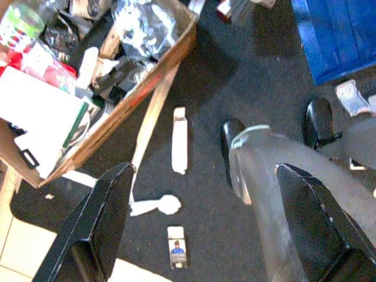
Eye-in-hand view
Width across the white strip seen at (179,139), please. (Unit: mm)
43 mm
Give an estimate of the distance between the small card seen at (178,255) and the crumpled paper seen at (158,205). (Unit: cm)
16.0 cm
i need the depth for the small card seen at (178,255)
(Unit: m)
0.675 m
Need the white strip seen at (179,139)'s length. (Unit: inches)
6.9 in
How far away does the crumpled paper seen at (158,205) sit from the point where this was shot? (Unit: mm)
652 mm
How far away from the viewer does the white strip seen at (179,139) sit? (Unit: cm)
61.6 cm
